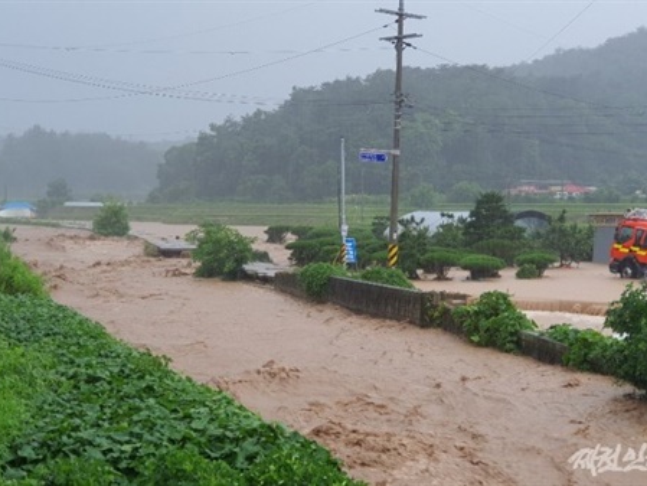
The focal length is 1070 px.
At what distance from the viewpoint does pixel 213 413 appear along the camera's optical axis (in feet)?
29.4

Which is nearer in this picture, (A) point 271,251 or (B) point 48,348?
(B) point 48,348

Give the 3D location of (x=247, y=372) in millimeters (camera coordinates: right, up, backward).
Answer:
(-1292, -2194, -18140)

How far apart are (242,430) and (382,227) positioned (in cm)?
4639

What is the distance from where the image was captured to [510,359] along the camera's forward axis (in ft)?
61.6

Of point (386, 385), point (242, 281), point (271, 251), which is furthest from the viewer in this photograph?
point (271, 251)

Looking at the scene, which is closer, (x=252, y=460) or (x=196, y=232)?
(x=252, y=460)

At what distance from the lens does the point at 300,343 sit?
74.0 feet

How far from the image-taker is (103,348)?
12936 millimetres

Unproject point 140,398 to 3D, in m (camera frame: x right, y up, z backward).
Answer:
(-1.65, -1.40, -9.64)

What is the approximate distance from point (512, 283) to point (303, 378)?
22138 mm

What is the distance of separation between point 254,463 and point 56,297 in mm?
25584

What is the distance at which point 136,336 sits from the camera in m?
23.3

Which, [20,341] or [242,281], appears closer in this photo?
[20,341]

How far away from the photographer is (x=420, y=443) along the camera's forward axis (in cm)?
1249

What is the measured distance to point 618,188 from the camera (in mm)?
79702

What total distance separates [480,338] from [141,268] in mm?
27103

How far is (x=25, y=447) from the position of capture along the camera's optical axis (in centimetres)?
755

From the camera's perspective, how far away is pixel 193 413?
8.87 metres

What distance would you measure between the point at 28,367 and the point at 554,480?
550 centimetres

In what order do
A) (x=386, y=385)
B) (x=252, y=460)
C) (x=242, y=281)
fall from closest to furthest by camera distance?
1. (x=252, y=460)
2. (x=386, y=385)
3. (x=242, y=281)

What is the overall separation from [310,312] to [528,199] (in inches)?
2015

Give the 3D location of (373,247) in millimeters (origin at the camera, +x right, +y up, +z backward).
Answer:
(2043, -175, -43439)
